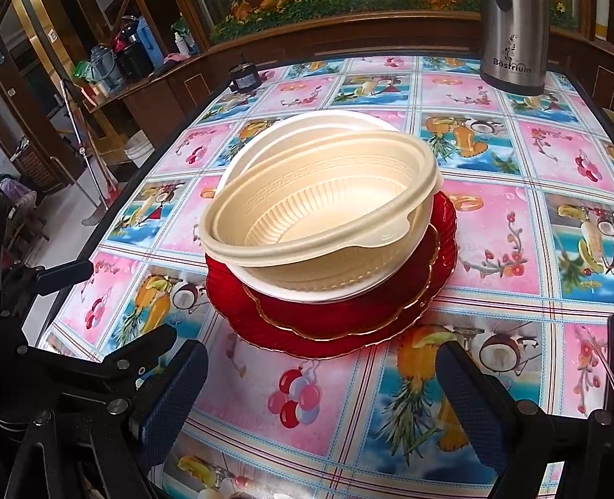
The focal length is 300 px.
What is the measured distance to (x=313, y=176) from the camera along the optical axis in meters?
0.24

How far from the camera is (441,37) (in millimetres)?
923

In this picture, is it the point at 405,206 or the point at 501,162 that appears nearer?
the point at 405,206

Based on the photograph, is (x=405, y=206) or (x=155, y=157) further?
(x=155, y=157)

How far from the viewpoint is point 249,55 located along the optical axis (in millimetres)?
1236

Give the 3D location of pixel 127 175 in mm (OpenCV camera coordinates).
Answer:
(-1500, -622, 2155)

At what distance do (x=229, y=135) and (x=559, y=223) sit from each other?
1.604ft

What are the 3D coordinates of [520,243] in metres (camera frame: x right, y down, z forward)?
(0.194, -0.007, 0.227)

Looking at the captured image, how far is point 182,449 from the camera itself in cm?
19.5

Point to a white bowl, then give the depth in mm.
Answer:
[307, 294], 169 mm

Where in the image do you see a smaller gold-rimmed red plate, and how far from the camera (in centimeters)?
(326, 316), 21.2 centimeters

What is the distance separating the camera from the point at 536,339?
0.18 meters

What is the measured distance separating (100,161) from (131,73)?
966mm

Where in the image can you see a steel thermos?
[514, 10]

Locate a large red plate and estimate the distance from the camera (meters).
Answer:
[247, 326], 0.209 meters

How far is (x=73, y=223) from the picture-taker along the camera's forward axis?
7.179 feet

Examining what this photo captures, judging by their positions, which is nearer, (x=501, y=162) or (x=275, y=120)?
(x=501, y=162)

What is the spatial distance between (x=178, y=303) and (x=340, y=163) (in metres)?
0.21

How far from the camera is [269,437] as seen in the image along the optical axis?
7.54 inches

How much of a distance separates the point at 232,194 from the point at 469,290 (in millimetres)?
200

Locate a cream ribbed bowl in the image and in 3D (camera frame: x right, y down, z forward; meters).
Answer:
[316, 218], at (0.008, -0.024, 0.232)

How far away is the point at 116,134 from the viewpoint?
5.913 ft
